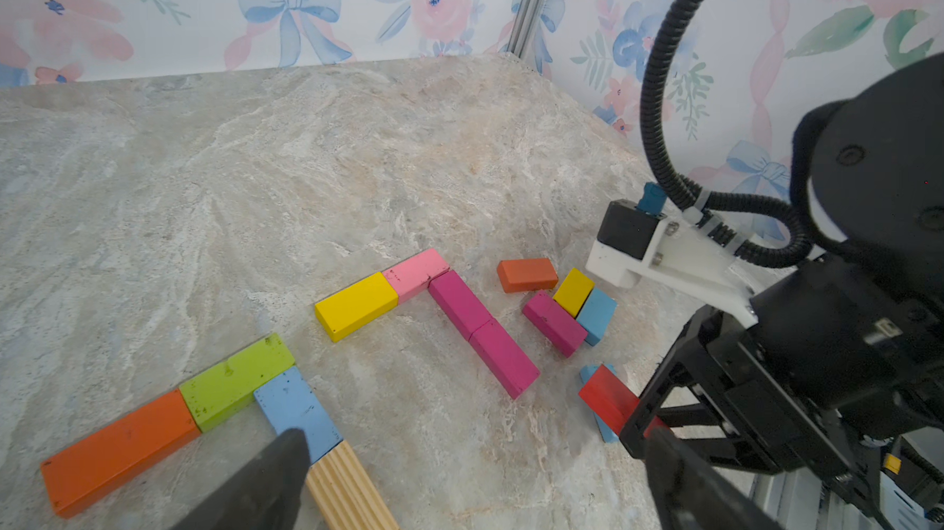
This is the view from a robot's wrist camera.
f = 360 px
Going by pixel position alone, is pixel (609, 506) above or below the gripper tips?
Pixel (609, 506) appears below the gripper tips in the photo.

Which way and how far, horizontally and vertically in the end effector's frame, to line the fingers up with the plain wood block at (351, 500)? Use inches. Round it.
The in-plane displacement from the gripper axis to the plain wood block at (351, 500) amounts to 3 inches left and 5 inches down.

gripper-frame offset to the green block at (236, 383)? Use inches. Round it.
The hand-frame displacement from the fingertips to the green block at (236, 383) is 6 inches left, 4 inches down and 4 inches forward.

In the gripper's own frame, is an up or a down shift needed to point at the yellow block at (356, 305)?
In the tool frame, pointing straight at the yellow block at (356, 305) requires the gripper to move down.

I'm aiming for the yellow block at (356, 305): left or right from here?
With the gripper as reference, the yellow block at (356, 305) sits to the left.

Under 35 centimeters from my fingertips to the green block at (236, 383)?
Yes

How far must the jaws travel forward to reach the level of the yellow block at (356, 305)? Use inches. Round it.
The approach-axis offset between the TCP and the yellow block at (356, 305) is 7 inches.

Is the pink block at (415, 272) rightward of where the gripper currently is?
No

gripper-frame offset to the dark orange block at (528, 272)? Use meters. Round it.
In the end effector's own frame, reaching the dark orange block at (528, 272) takes a move of 0.05 meters right, 0.10 meters down and 0.24 meters forward.

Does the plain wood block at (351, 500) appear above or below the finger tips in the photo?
The plain wood block at (351, 500) appears below the finger tips in the photo.

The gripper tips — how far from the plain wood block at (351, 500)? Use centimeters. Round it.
From the fingertips, the distance to the plain wood block at (351, 500) comes to 16 centimeters.

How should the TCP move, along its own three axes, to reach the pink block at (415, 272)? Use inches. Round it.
Using the gripper's own axes, the move from the fingertips to the pink block at (415, 272) is 2 inches left, 3 inches down and 8 inches forward.

